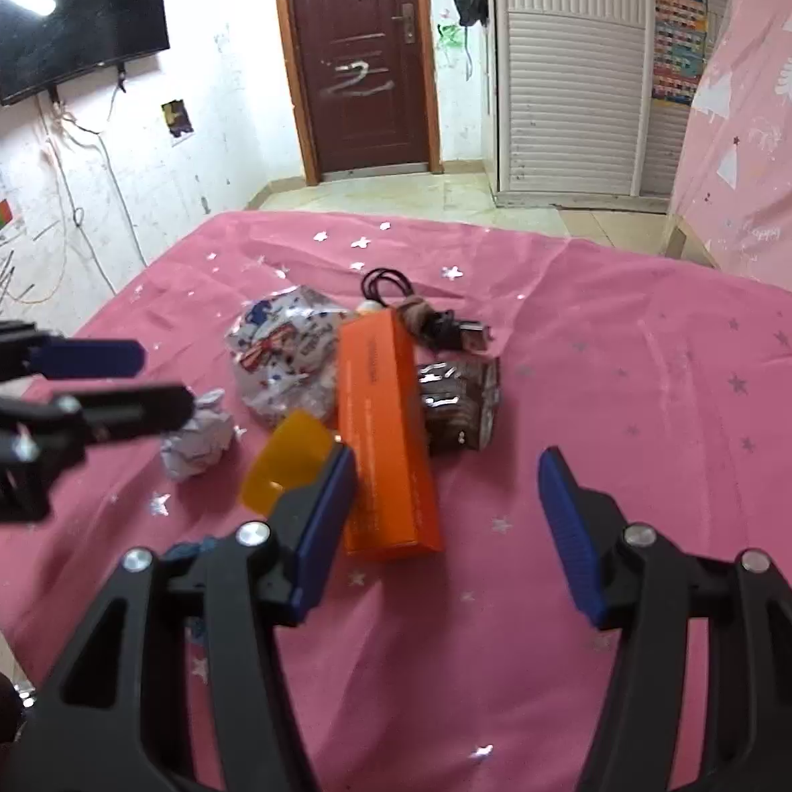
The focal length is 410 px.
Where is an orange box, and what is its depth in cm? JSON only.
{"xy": [392, 520], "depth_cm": 11.4}
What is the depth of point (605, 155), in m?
1.830
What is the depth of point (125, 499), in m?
0.140
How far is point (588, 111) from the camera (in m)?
1.671
